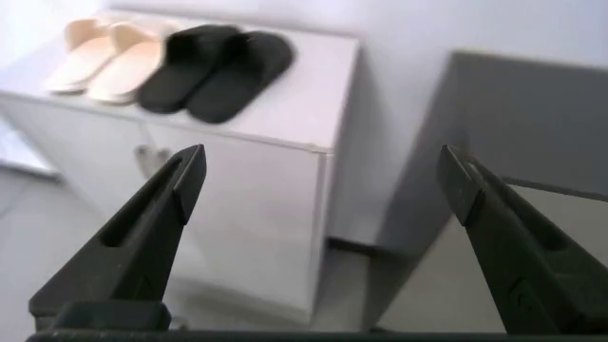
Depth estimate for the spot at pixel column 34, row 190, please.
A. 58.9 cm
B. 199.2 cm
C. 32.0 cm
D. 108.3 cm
D
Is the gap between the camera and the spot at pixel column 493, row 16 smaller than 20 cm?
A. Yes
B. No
B
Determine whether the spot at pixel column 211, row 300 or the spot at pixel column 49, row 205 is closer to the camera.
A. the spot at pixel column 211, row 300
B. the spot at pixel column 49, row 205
A
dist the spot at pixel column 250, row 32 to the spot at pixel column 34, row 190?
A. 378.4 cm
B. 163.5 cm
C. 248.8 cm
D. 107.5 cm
D
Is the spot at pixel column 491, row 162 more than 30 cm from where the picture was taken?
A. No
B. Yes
B
